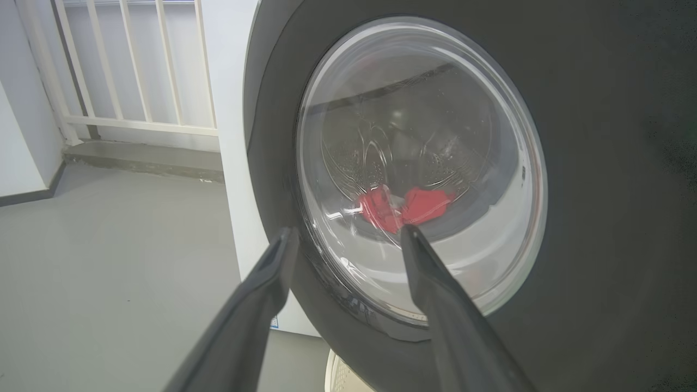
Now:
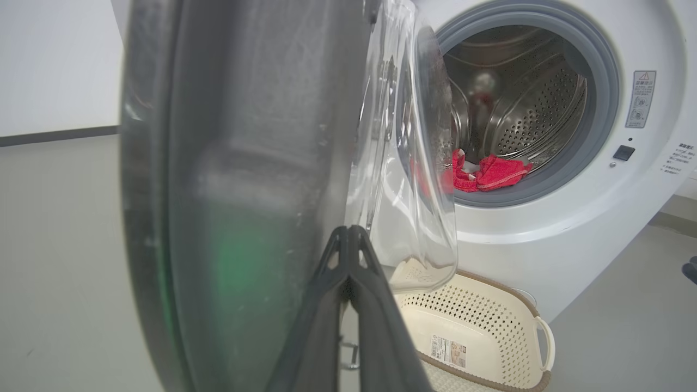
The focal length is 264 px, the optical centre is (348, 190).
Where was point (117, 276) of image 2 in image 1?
out of view
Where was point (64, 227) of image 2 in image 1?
out of view
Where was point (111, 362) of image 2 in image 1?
out of view
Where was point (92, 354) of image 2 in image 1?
out of view
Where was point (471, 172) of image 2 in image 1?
[398, 207]
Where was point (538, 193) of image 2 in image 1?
[464, 223]
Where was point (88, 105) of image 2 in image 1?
out of view
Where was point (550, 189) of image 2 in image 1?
[475, 218]
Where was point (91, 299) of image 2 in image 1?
out of view
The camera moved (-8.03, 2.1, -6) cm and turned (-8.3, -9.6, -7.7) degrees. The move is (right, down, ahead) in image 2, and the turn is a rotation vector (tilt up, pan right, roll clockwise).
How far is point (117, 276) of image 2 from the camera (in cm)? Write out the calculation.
Same point in image 1: out of view, so can't triangulate
Depth ≈ 63.5 cm
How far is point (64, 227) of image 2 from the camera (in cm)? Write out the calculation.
Same point in image 1: out of view, so can't triangulate
Depth ≈ 75.0 cm
